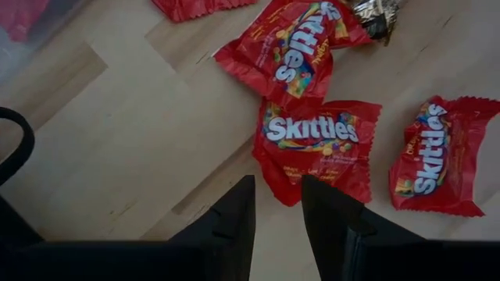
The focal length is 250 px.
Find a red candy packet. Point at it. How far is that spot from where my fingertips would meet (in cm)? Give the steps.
Where the fingertips would meet: pixel (275, 186), depth ≈ 11.0 cm
Red candy packet: pixel (433, 170), depth ≈ 14.9 cm
Ahead = object depth - fingertip depth = 14.9 - 11.0 = 3.9 cm
Right of the fingertips ≈ 9.8 cm
Down from the fingertips ≈ -0.2 cm
Total distance = √(ahead² + right² + down²) = √(3.9² + 9.8² + (-0.2)²) = 10.5 cm
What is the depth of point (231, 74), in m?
0.161
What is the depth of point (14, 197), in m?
0.154
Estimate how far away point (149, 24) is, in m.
0.158
